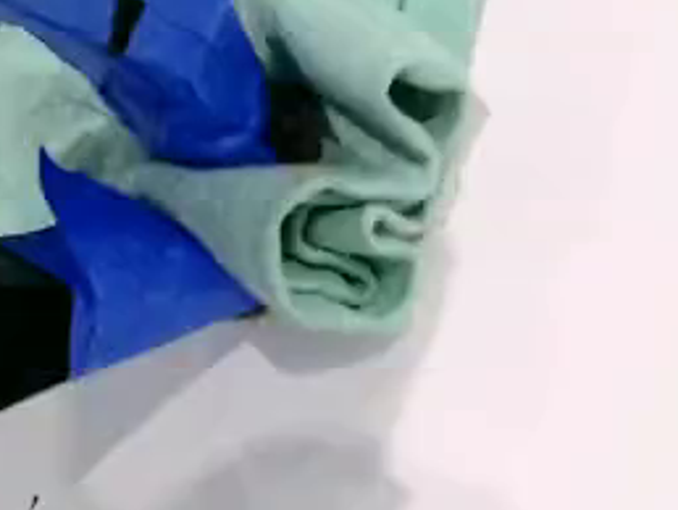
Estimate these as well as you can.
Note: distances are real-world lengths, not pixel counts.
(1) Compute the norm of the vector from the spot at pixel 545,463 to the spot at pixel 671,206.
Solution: The distance is about 0.036 m.
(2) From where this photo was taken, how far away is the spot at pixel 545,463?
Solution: Roughly 0.130 m.
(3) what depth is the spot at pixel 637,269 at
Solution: Maybe 0.128 m.
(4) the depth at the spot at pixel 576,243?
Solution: 0.132 m, roughly.
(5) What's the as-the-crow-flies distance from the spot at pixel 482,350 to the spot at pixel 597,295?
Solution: Roughly 0.016 m in a straight line.
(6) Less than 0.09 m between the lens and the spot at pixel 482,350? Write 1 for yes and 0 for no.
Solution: 0
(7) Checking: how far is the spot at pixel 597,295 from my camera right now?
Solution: 0.129 m.
